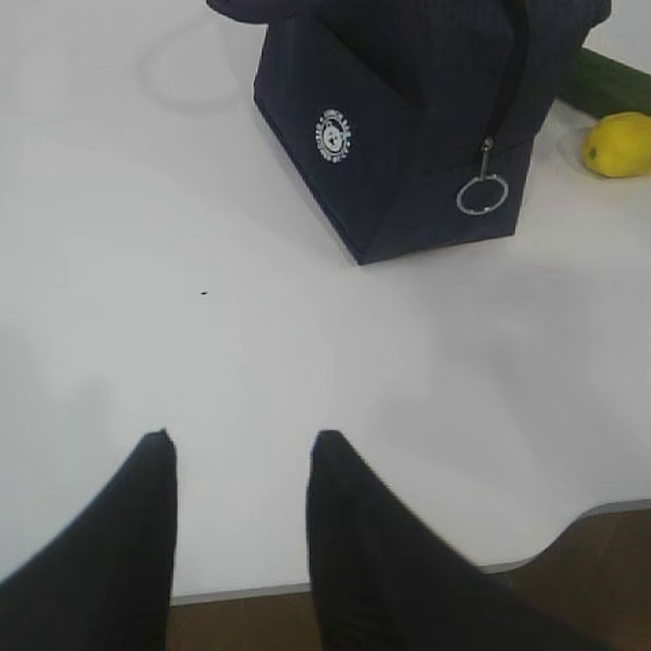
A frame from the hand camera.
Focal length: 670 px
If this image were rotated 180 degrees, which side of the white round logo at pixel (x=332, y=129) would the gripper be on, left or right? right
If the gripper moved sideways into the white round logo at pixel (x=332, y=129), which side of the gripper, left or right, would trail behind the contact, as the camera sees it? left
